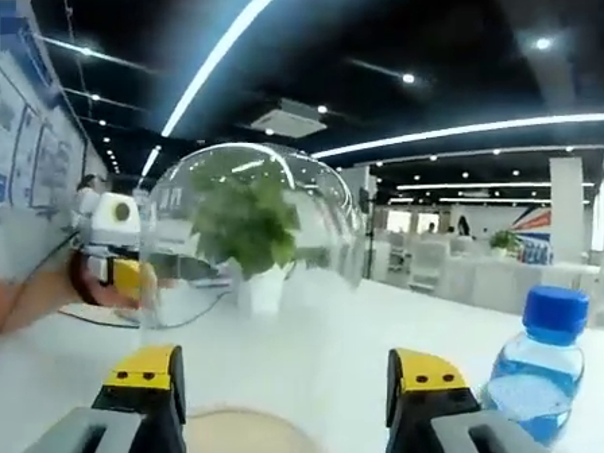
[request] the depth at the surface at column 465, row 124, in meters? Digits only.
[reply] 3.344
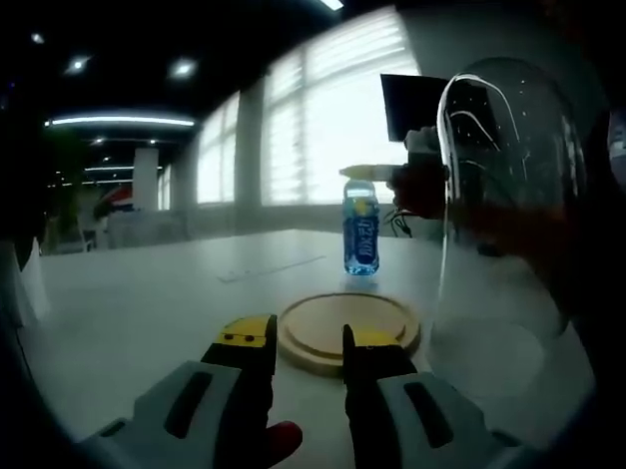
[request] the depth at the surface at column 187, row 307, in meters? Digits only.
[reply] 0.276
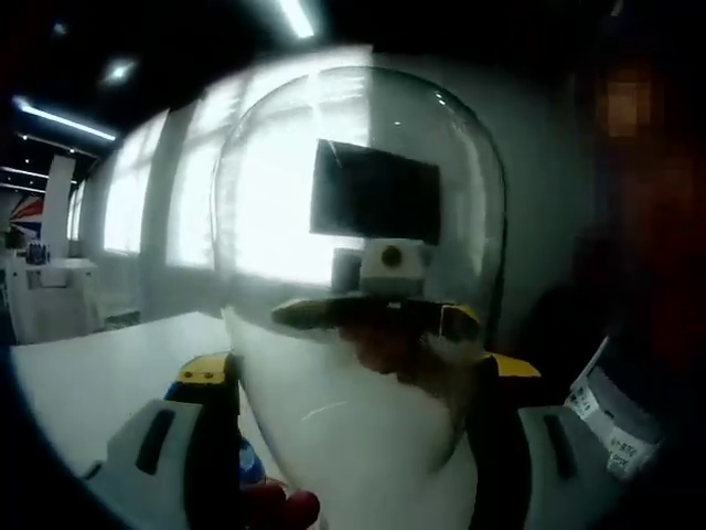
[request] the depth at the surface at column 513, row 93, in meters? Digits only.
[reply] 1.028
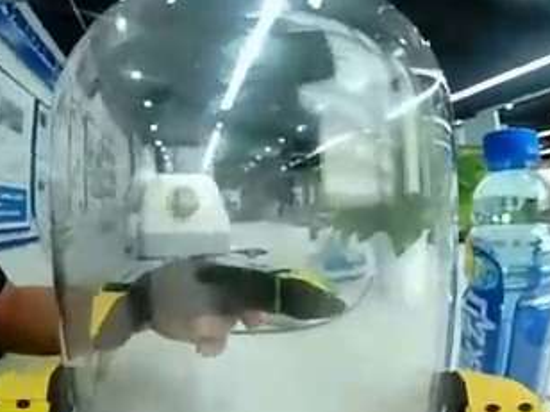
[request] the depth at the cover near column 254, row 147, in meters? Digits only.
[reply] 0.076
